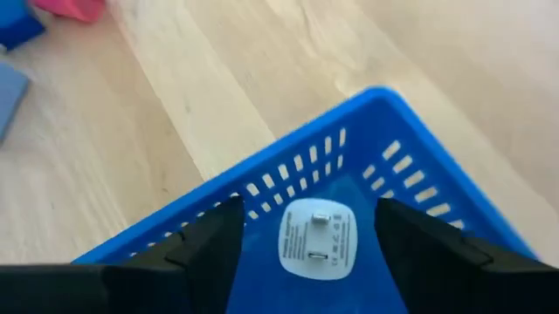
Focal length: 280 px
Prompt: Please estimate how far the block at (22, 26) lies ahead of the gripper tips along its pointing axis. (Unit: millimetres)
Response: 117 millimetres

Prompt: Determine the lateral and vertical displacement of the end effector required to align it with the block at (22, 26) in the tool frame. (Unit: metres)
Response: left: 0.190 metres / up: 0.073 metres

